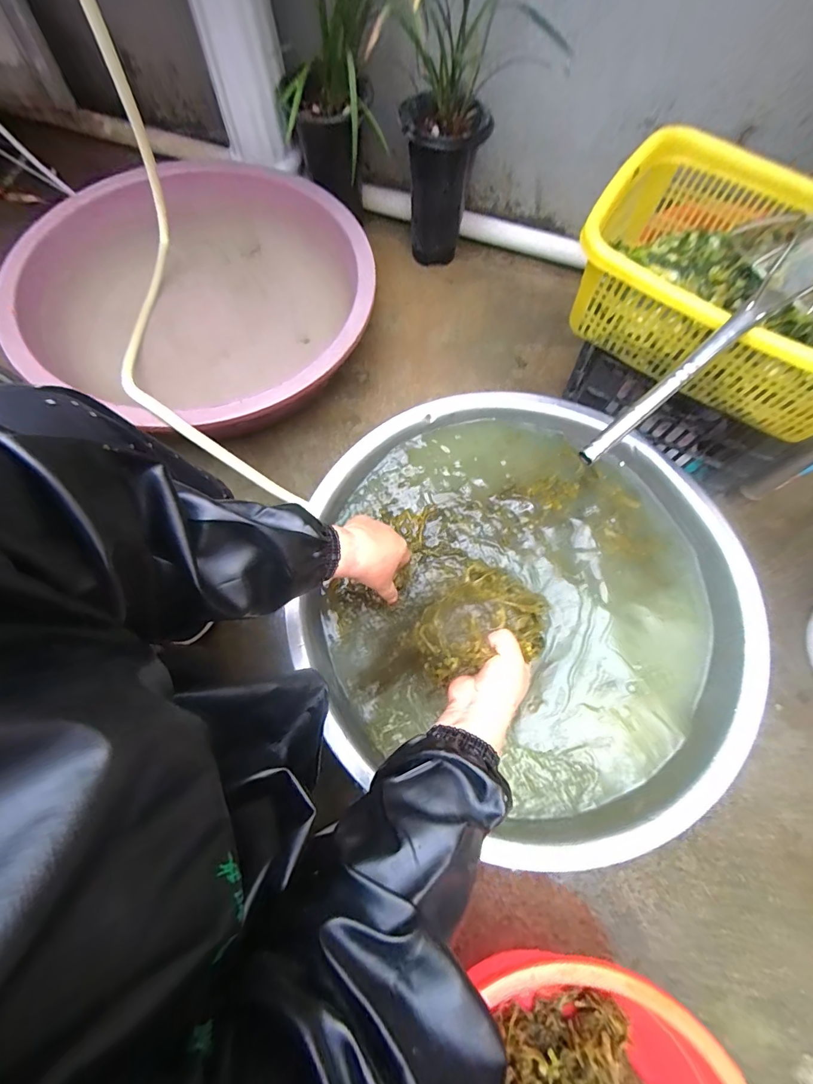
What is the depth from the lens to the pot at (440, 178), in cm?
95.7
